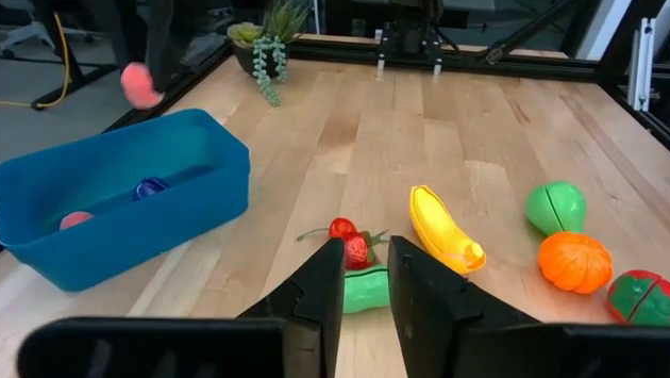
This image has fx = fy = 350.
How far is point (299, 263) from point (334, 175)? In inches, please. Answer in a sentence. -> They're about 5.2 in apart.
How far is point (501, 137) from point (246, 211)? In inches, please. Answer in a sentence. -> They're about 13.9 in apart.
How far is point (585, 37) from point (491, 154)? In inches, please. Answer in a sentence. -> They're about 135.8 in apart.
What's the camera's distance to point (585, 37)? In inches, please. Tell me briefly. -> Looks like 116.8 in.
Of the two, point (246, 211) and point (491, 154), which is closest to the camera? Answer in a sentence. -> The nearer one is point (246, 211).
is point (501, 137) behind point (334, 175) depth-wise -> Yes
